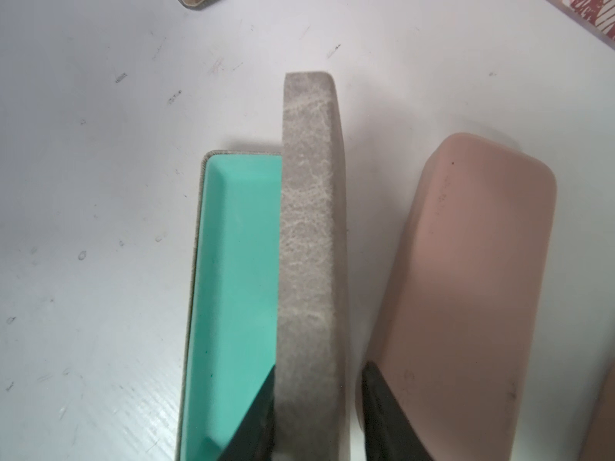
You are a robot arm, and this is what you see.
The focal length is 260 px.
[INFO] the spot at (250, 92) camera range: 179 mm
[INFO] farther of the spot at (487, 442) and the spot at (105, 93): the spot at (105, 93)
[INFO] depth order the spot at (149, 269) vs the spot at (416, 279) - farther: the spot at (149, 269)
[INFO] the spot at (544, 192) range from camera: 134 mm
